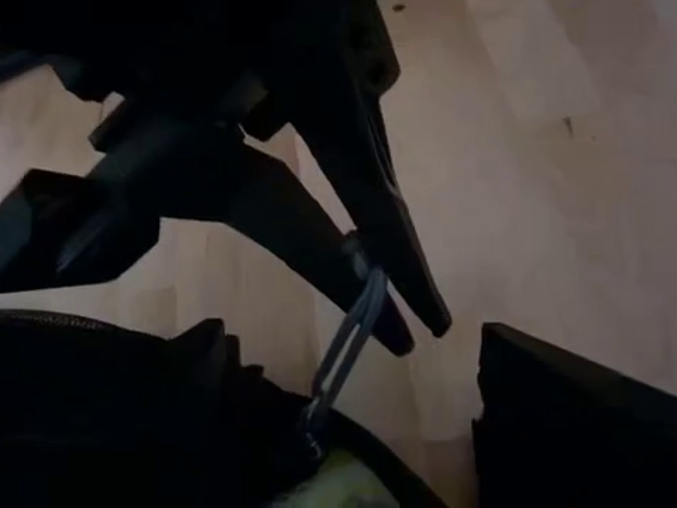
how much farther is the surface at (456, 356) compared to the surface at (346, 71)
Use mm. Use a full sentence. The range offset of the surface at (456, 356) beyond the surface at (346, 71) is 113mm.
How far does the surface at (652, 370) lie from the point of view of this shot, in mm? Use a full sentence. From where the picture was taken, the surface at (652, 370) is about 199mm away.
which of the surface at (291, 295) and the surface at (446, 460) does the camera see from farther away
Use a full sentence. Of the two, the surface at (291, 295) and the surface at (446, 460), the farther is the surface at (291, 295).
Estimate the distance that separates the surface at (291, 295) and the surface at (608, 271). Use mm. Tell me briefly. The surface at (291, 295) and the surface at (608, 271) are 155mm apart.
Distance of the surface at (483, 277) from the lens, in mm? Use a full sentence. The camera sees the surface at (483, 277) at a depth of 234mm.
